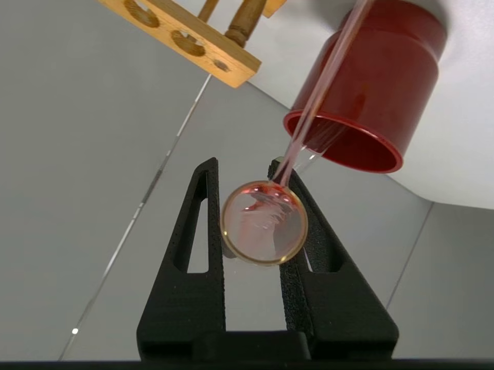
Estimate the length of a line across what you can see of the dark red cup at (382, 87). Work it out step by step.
Actual size ≈ 5.8 cm
Edges: (340, 67), (424, 107)
Size in pixels = √((424 - 340)² + (107 - 67)²) = 93 px
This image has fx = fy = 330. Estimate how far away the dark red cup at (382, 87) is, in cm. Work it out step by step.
Depth = focal length · actual size / size in pixels = 330 · 5.8 / 93 = 20.6 cm
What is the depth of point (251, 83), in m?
0.427
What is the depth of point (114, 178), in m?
0.388
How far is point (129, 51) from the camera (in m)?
0.379
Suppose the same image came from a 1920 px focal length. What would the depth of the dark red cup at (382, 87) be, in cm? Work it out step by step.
Depth = focal length · actual size / size in pixels = 1920 · 5.8 / 93 = 119.7 cm
